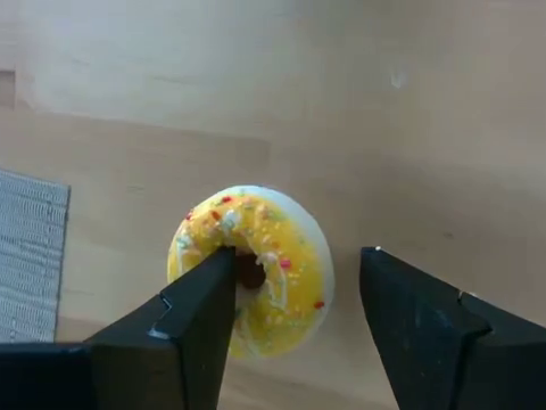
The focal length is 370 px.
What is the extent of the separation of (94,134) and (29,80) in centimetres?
3.0

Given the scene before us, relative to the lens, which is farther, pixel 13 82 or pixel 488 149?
pixel 13 82

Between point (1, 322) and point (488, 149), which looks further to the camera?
point (1, 322)

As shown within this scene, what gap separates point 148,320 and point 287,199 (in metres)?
0.050

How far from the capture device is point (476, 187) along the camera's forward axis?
0.309ft

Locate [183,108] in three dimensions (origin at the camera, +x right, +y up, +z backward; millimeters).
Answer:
(-26, 28, -110)

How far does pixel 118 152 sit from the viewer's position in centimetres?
11.6

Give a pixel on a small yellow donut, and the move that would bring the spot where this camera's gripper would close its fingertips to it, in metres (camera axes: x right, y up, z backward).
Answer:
(249,268), offset (-0.016, 0.002, 0.009)

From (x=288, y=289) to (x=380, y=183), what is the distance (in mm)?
37

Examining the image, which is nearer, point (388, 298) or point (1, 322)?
point (388, 298)

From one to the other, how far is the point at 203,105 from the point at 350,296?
0.070m

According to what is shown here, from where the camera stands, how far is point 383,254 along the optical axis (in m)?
0.099

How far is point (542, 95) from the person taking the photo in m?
0.089

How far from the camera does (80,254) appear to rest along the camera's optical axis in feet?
0.408

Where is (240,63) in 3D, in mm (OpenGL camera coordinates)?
(-9, 40, -104)

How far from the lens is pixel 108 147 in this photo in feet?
0.384

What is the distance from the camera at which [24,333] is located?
134 millimetres

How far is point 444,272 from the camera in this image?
0.099 meters
